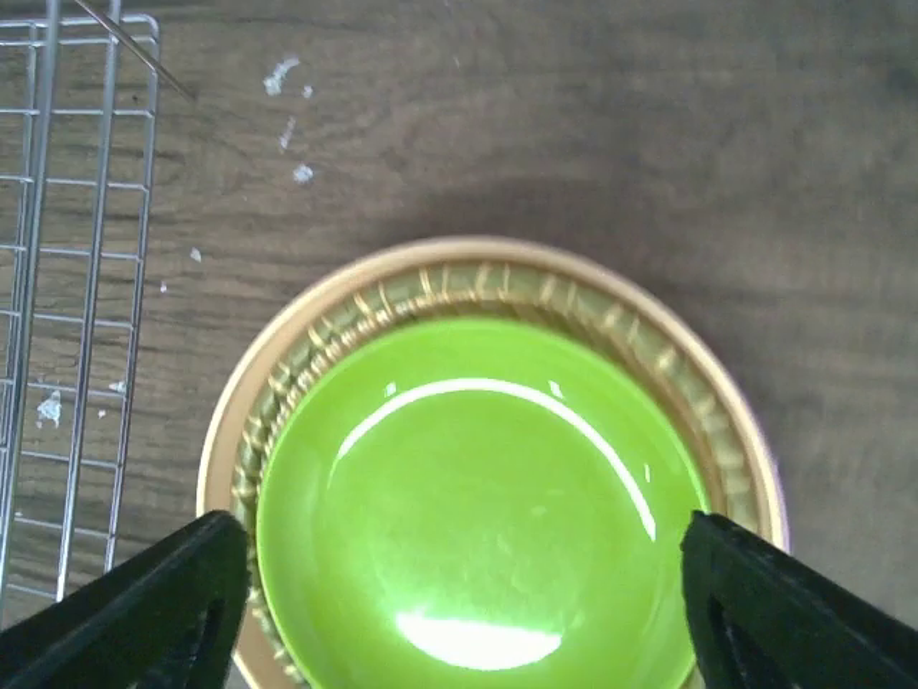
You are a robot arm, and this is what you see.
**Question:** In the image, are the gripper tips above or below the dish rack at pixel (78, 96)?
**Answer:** below

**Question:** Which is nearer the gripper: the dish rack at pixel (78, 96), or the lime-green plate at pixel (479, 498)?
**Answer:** the lime-green plate

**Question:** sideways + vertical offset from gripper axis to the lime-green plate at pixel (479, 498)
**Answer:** right: 6 mm, down: 65 mm

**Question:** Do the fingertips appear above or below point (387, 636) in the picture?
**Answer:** above

